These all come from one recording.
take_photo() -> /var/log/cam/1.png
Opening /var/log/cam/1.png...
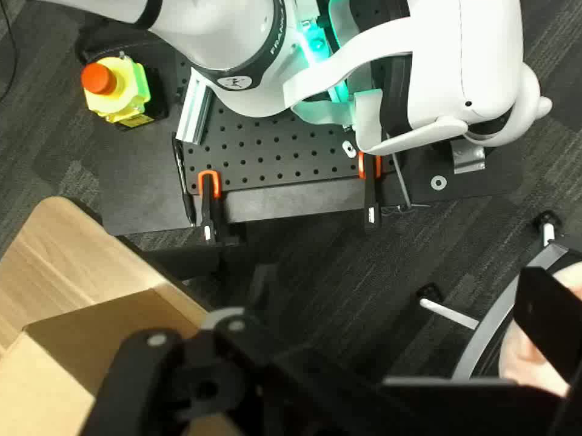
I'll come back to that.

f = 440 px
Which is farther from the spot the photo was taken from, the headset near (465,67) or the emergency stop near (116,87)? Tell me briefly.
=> The emergency stop is more distant.
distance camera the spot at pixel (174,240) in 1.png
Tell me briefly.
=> That's 1.516 metres.
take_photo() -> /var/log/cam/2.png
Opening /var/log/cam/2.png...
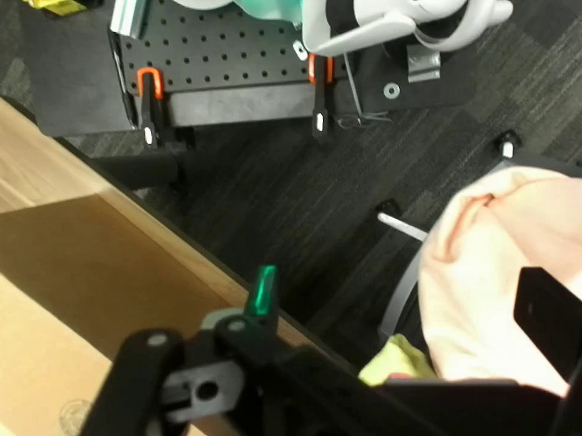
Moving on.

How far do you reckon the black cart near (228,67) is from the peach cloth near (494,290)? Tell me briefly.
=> About 0.454 metres, straight-line.
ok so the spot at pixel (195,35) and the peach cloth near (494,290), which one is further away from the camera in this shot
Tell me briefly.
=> It's the spot at pixel (195,35).
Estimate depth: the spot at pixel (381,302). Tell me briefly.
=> I'd estimate 1.427 metres.
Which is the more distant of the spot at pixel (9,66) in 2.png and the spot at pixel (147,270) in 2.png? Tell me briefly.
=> I think the spot at pixel (9,66) in 2.png.
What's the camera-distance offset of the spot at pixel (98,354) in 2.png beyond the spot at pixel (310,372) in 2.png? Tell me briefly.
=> I'd say 0.359 metres.
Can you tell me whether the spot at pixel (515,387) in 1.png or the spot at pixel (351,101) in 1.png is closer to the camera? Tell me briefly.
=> Should be the spot at pixel (515,387) in 1.png.
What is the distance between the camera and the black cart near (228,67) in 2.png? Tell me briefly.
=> Somewhere near 0.588 metres.
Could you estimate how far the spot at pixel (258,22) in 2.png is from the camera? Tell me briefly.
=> 0.573 metres or so.
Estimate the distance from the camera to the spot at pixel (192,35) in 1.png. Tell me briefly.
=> It's about 0.391 metres away.
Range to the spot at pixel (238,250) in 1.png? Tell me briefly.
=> The spot at pixel (238,250) in 1.png sits about 1.475 metres away.
